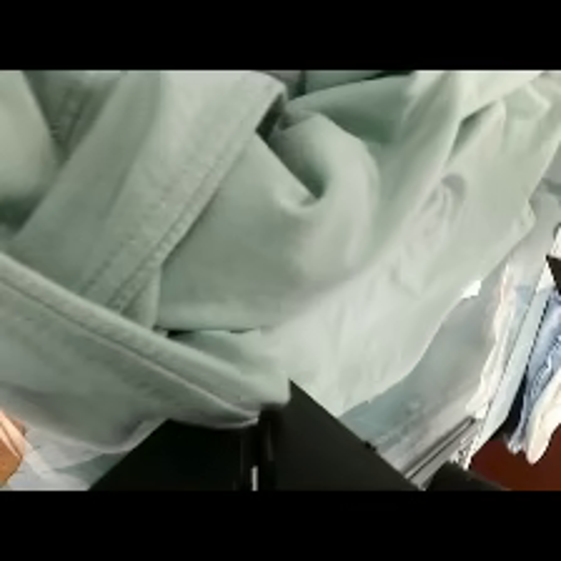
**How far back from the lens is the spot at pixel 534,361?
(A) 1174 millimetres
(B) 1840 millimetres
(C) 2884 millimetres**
(A) 1174 millimetres

